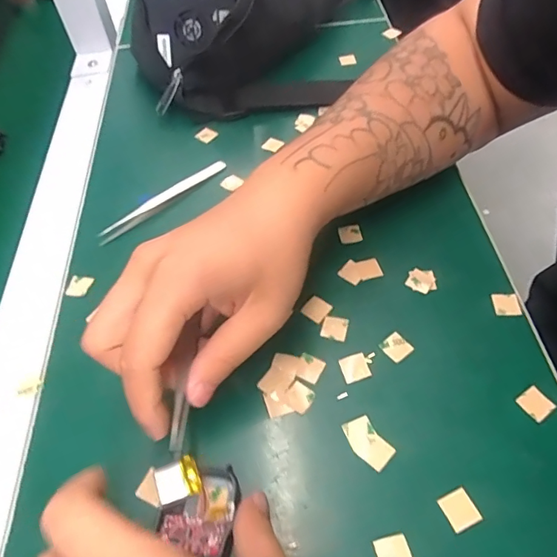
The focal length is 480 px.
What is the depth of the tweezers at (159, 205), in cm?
37.0
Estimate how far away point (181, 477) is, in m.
0.233
